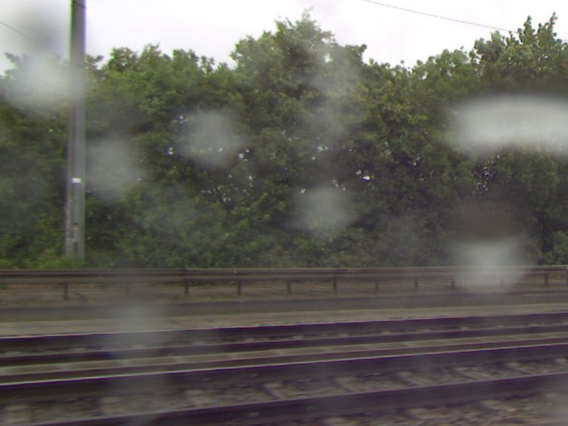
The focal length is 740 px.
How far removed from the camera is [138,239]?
22.4m

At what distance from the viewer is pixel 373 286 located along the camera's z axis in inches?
828

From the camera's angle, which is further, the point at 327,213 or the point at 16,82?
the point at 16,82

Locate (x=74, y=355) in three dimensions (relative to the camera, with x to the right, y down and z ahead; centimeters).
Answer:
(-238, 161, 931)

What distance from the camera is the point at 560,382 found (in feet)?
20.5

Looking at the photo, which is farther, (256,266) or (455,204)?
(455,204)

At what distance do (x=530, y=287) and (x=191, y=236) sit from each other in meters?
10.5

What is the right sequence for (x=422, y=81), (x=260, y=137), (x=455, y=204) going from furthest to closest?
(x=422, y=81)
(x=455, y=204)
(x=260, y=137)

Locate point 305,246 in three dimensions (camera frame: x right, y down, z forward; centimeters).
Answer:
(75, 103, 2387)

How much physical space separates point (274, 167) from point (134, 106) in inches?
183

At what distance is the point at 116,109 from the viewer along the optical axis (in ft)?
79.6

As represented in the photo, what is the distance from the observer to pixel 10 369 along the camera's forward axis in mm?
7810

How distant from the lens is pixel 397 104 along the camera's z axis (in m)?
26.2

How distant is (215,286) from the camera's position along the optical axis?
2259 centimetres

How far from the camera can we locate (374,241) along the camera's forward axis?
83.4 feet

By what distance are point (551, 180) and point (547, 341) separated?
2063cm

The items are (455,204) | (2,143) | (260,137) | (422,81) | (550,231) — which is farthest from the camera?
(550,231)

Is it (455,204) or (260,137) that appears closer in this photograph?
(260,137)

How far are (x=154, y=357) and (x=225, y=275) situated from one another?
36.0ft

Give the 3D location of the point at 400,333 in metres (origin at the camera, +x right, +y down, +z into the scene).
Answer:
(1.68, 1.68, 10.55)

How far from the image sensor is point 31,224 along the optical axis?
23.4 m

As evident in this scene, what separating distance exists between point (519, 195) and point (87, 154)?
18.0 metres

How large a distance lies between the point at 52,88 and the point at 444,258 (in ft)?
46.4
